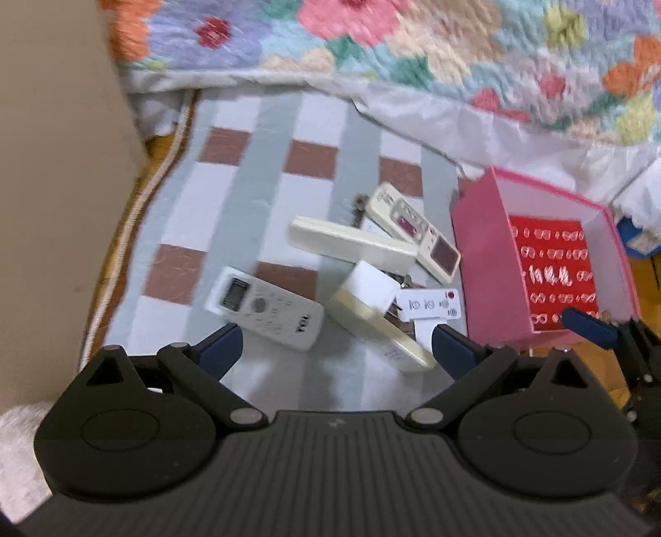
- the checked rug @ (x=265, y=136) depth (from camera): 43.4 centimetres
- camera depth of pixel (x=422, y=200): 43.0 centimetres
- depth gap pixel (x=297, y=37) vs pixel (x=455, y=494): 31.0 centimetres
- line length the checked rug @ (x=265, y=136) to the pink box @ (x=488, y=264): 35.5 centimetres
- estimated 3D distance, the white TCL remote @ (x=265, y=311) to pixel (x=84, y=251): 22.8 centimetres
